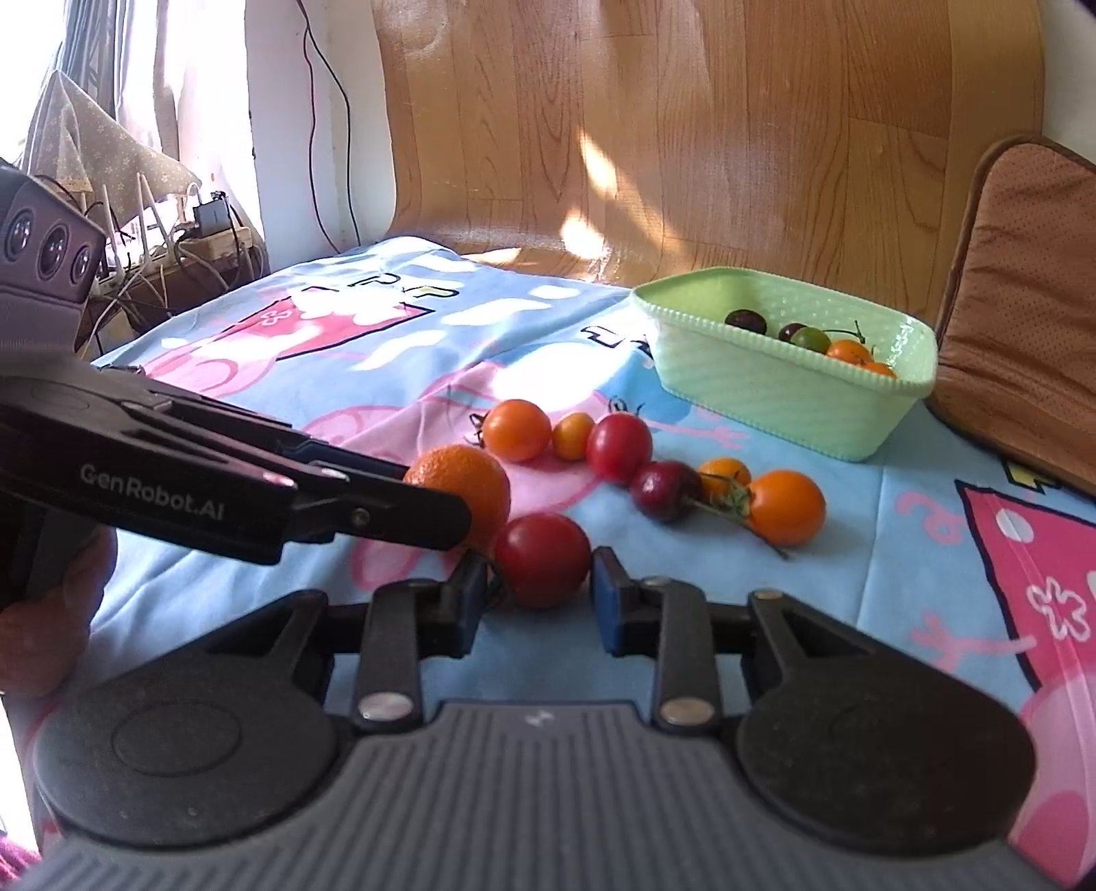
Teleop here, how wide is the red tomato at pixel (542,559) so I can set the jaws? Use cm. About 2.7 cm across.
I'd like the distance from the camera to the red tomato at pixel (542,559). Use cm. 13.9 cm, roughly.
